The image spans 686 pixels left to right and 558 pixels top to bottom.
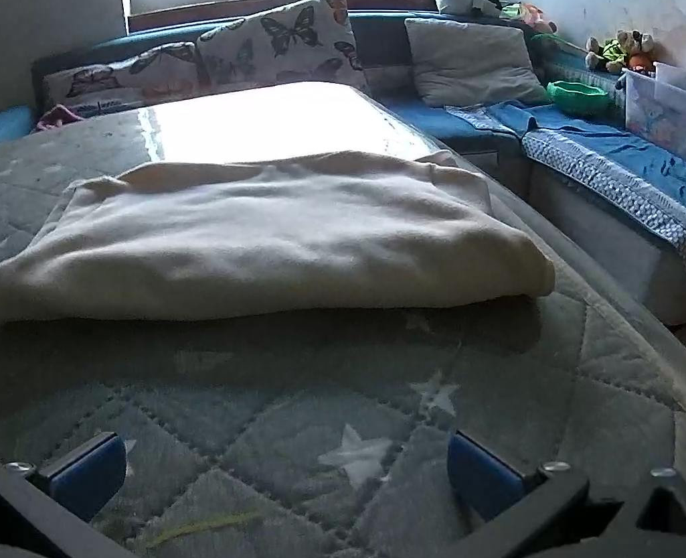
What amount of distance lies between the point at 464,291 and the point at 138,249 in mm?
150

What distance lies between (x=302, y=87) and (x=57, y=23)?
1643mm

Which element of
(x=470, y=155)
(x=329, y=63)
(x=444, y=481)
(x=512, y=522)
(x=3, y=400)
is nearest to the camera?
(x=512, y=522)

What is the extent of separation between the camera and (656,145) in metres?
1.565

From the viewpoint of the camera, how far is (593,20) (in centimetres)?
193.7

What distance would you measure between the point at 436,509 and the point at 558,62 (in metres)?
2.443

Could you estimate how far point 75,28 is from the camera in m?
1.641

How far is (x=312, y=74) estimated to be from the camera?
6.033 feet

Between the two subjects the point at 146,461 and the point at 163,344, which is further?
the point at 163,344

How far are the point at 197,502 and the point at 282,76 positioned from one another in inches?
74.13

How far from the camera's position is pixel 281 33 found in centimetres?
176.2

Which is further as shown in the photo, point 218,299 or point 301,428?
point 218,299

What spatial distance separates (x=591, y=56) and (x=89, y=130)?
2.077 metres

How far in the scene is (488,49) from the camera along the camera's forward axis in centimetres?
198.4

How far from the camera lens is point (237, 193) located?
0.951ft

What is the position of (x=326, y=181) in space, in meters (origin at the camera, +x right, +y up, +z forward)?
(-0.009, 0.060, 0.300)

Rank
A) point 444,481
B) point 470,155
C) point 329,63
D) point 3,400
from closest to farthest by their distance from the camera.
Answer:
point 444,481 → point 3,400 → point 470,155 → point 329,63

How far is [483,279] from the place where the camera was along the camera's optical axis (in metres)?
0.211

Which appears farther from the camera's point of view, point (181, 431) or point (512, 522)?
point (181, 431)

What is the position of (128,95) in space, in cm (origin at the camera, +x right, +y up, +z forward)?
(-77.5, 69.6, 163.6)

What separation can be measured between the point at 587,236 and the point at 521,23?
4.249 ft

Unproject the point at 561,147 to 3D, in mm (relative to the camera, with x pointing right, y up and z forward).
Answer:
(722, 438, 1488)

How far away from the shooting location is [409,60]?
2.029m
